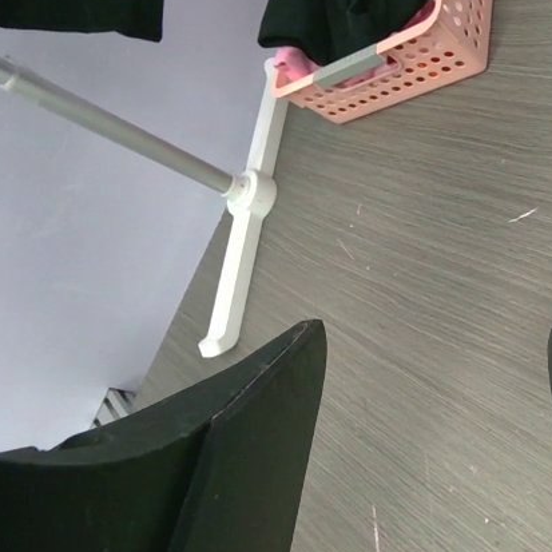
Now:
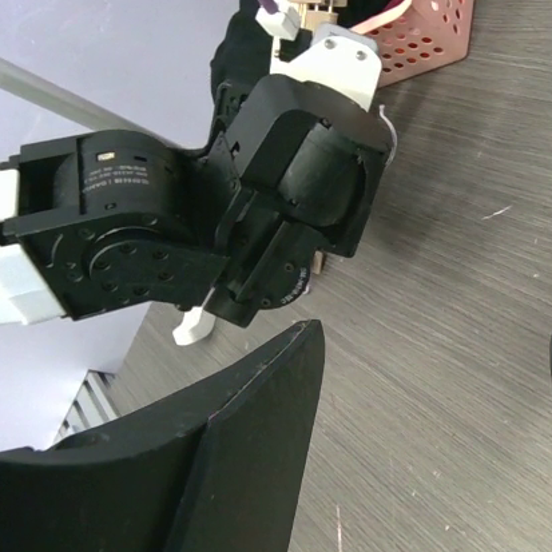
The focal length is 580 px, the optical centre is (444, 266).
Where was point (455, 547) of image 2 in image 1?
[495, 539]
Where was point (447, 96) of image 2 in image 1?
[468, 108]
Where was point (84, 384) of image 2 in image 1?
[105, 401]
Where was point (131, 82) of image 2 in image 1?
[154, 103]
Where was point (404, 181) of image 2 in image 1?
[428, 189]
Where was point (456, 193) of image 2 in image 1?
[481, 198]
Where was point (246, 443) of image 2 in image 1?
on the gripper
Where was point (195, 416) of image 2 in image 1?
on the gripper
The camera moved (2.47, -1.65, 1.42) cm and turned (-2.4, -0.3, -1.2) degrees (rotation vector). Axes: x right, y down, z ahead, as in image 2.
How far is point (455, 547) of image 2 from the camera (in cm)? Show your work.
Match in image 1: (495, 539)
Lens distortion: small
With the camera's turn undone = (495, 539) rotated by (2.4, 0.3, 1.2) degrees = (492, 511)
Parallax in x = 492 - 455 = 37 px
Pixels from centre = 492 - 444 = 48 px
Depth = (focal length * move right - pixels from centre * move ahead) / parallax = (580 * 2.47 - 48 * 1.42) / 37 = (1432.6 - 68.16) / 37 = 1364.44 / 37 = 36.9 cm
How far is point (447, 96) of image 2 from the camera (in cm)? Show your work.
Match in image 1: (468, 108)
Lens distortion: small
With the camera's turn undone = (468, 108) rotated by (2.4, 0.3, 1.2) degrees = (475, 82)
Parallax in x = 475 - 447 = 28 px
Pixels from centre = 475 - 444 = 31 px
Depth = (focal length * move right - pixels from centre * move ahead) / parallax = (580 * 2.47 - 31 * 1.42) / 28 = (1432.6 - 44.02) / 28 = 1388.58 / 28 = 49.6 cm
